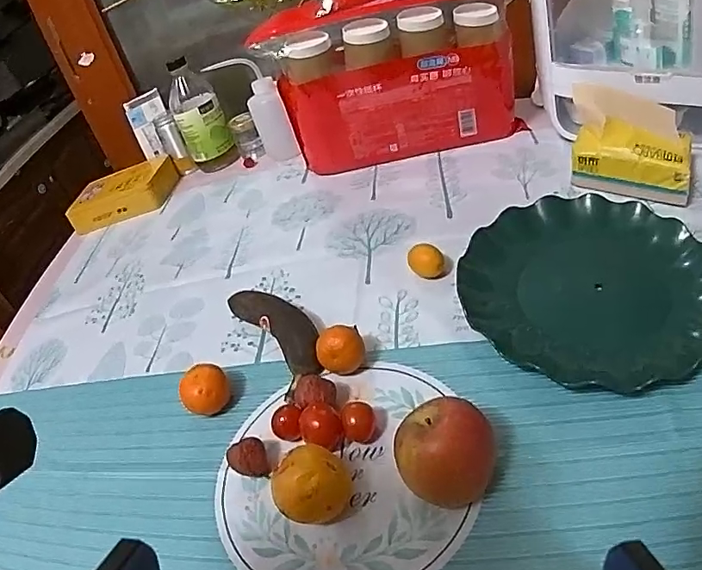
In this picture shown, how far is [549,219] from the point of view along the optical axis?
1.616 feet

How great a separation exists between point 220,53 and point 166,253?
37.9cm

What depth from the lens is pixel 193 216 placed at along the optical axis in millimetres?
725

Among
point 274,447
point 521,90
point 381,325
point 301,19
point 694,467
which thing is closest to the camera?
point 694,467

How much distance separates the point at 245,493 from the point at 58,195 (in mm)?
1752

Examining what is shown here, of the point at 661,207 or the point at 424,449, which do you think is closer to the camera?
the point at 424,449

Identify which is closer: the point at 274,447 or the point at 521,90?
the point at 274,447

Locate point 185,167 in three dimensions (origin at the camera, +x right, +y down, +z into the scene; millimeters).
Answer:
(-277, -207, 850)

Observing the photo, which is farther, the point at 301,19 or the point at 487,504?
the point at 301,19

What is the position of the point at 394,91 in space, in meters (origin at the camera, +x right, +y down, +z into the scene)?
(0.049, -0.238, 0.612)

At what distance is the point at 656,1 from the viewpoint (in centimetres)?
50.9

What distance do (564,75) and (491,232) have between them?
252 millimetres

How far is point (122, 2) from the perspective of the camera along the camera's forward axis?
0.743m

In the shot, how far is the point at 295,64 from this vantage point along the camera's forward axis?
58.5cm

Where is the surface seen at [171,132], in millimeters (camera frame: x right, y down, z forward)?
(-290, -259, 806)

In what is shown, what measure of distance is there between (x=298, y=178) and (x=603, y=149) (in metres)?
0.399

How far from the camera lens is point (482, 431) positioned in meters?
0.306

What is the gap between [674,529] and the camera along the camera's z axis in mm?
261

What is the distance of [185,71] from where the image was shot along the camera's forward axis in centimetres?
73.6

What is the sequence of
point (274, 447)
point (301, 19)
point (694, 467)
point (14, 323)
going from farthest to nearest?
1. point (14, 323)
2. point (301, 19)
3. point (274, 447)
4. point (694, 467)

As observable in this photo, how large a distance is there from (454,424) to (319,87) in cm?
45.0

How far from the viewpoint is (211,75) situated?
2.557ft

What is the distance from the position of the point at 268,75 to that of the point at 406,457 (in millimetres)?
616
